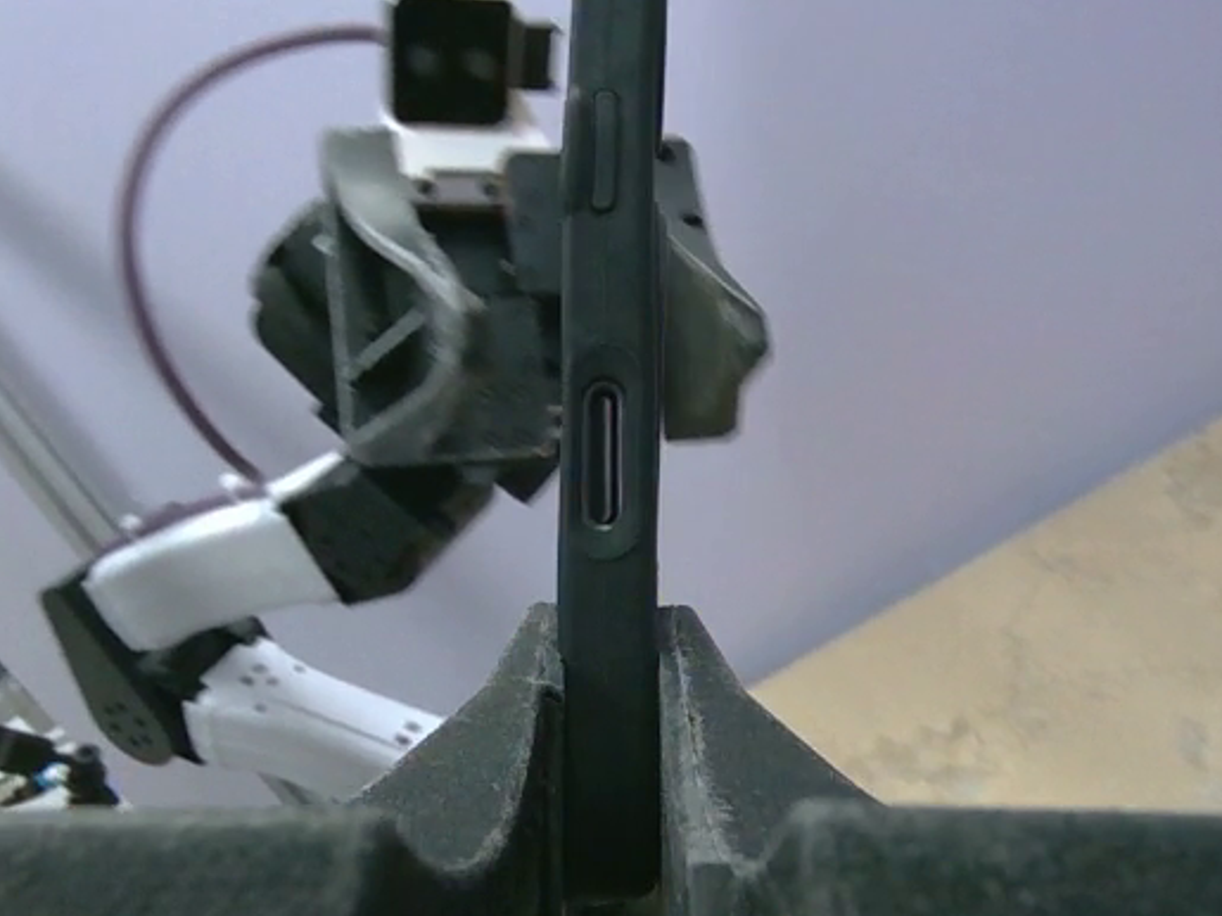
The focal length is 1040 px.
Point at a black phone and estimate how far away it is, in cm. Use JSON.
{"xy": [611, 447], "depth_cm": 12.5}
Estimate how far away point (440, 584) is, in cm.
81.0
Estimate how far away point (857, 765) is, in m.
0.653
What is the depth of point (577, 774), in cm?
11.6
